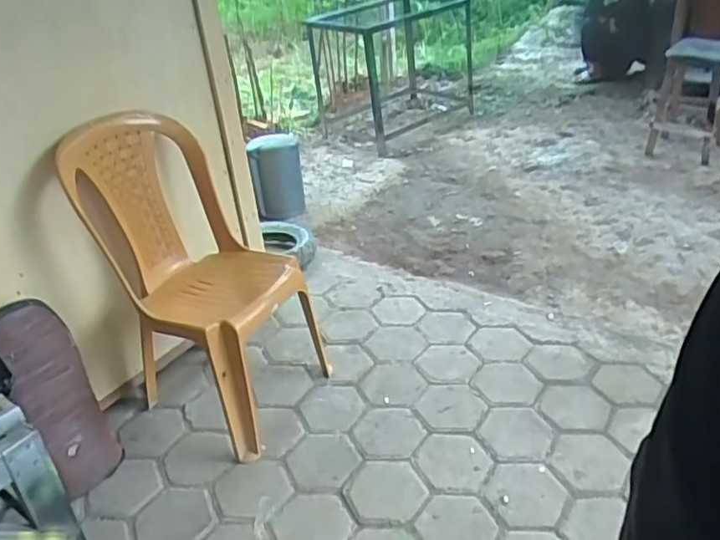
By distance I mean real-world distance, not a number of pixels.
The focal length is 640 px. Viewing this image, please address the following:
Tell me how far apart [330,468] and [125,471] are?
55.5 cm

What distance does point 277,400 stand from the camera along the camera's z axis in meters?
1.893

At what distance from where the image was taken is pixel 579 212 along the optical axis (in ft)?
8.682

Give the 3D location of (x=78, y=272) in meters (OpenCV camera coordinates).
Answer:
(-0.730, 0.008, 1.675)

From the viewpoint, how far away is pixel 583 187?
108.83 inches

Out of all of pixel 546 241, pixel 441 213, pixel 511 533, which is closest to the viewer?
pixel 511 533

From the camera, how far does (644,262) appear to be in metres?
2.289

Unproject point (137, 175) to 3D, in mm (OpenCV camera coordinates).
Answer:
(-583, -247, 1690)

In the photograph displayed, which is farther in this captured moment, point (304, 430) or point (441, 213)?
point (441, 213)

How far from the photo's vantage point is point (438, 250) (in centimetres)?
258.7

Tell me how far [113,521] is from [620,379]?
1414 millimetres

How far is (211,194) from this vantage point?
1.933 metres

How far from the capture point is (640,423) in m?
1.698

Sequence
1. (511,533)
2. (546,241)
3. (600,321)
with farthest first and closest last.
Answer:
(546,241) → (600,321) → (511,533)

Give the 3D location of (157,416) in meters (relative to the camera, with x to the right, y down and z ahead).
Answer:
(-0.594, 0.431, 1.892)

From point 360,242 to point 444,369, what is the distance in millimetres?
896

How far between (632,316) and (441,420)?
0.799m

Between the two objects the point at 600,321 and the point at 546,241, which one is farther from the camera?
the point at 546,241

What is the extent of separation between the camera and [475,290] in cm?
233.0

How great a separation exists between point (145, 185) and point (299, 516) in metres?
0.951

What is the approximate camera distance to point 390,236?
8.897ft

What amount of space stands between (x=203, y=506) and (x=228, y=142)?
1.066 m

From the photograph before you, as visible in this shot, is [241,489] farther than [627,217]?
No
